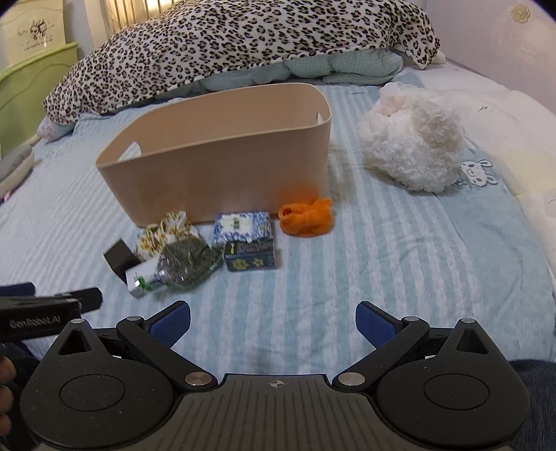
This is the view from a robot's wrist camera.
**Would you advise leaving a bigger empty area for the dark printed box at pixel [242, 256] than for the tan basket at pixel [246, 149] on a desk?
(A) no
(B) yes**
A

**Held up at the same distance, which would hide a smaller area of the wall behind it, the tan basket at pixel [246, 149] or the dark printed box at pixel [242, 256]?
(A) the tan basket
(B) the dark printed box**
B

